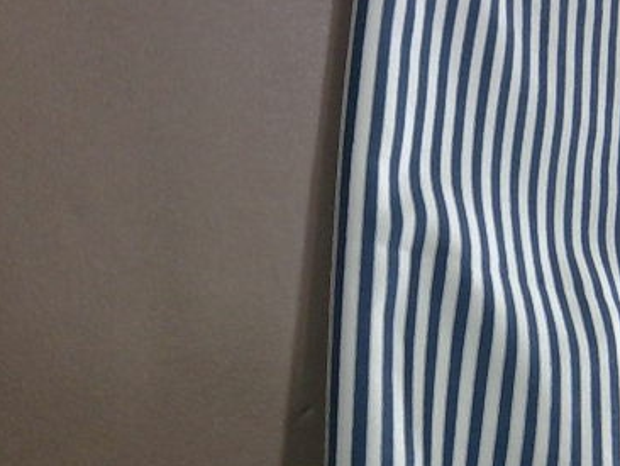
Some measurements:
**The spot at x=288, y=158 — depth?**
16.6 centimetres

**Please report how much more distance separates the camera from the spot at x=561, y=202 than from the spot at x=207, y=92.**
5.0 centimetres

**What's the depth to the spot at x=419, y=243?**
17.4 centimetres

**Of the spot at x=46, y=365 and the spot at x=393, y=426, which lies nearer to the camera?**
the spot at x=46, y=365

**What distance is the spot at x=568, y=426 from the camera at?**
18.9 centimetres

